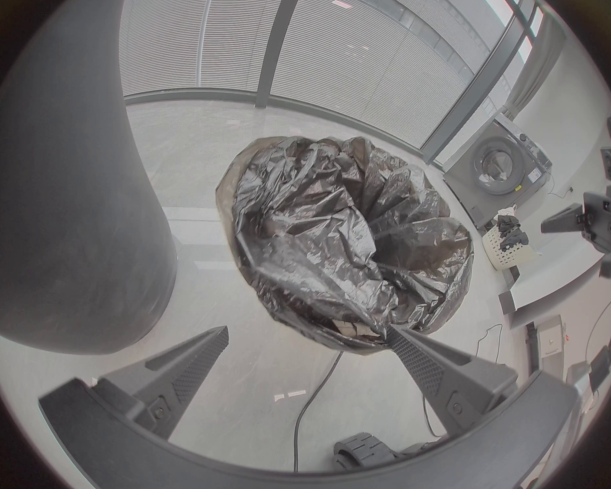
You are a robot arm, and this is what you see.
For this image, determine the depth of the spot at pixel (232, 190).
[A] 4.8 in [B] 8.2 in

A

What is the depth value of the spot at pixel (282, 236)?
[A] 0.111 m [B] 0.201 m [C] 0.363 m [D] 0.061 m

A

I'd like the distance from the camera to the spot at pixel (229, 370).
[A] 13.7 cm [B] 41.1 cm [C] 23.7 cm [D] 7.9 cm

C

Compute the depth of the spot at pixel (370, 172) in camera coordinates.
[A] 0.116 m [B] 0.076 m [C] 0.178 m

C

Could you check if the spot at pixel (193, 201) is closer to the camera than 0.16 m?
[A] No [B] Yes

A

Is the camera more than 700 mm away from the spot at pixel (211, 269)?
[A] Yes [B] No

B

